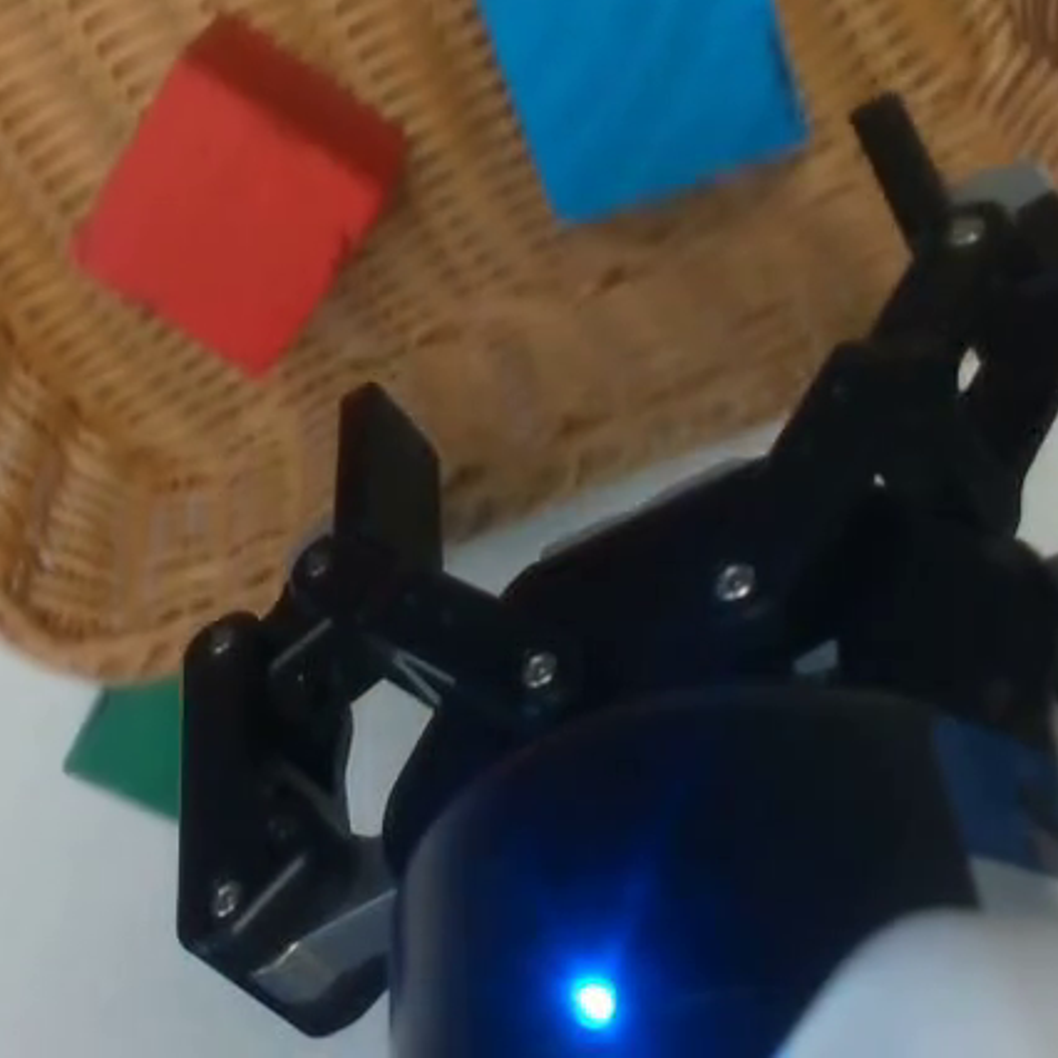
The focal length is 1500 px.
Out of the green block at pixel (125, 748) and the blue block at pixel (629, 8), which is closer in? Reply in plain English.
Looks like the blue block.
Determine whether the red block at pixel (259, 175) is wider than 3 inches. (yes/no)
no
Taking depth into account, what's the distance between the red block at pixel (259, 175) and the blue block at pixel (629, 8)? Reply in plain English.
My estimate is 3.0 inches.
